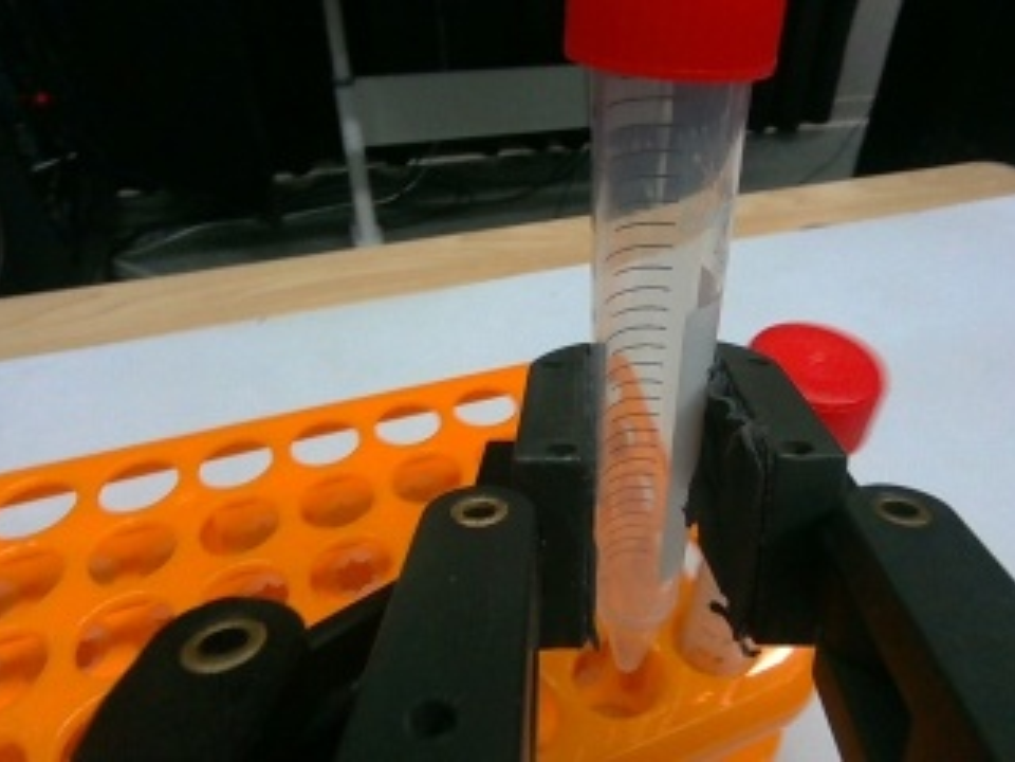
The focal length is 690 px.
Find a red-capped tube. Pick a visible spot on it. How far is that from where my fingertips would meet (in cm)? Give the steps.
Where the fingertips would meet: pixel (642, 428), depth ≈ 11.4 cm
Red-capped tube: pixel (683, 39), depth ≈ 5.8 cm
Ahead = object depth - fingertip depth = 5.8 - 11.4 = -5.6 cm
Right of the fingertips ≈ -0.1 cm
Down from the fingertips ≈ -3.7 cm
Total distance = √(ahead² + right² + down²) = √((-5.6)² + (-0.1)² + (-3.7)²) = 6.7 cm
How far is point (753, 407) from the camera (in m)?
0.075
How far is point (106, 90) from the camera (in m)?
1.493
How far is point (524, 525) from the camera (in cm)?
6.8
